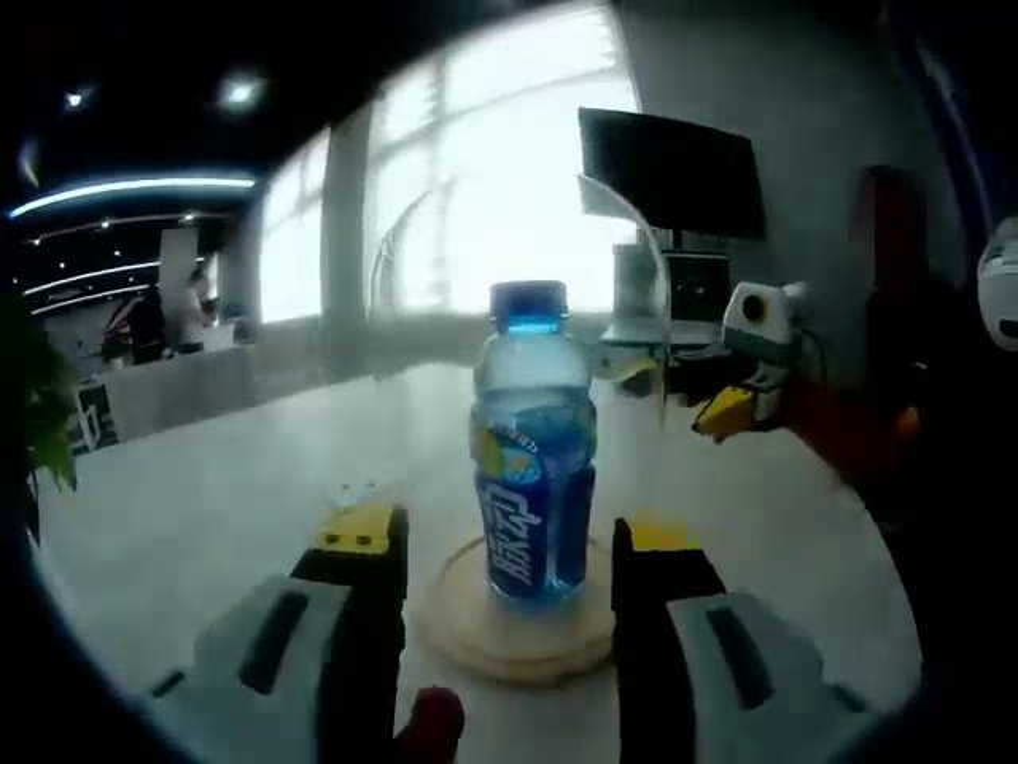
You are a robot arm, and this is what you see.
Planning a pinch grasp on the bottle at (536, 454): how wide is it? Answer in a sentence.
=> I'd estimate 6.4 cm.
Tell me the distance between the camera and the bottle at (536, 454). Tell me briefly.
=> 15.6 cm.
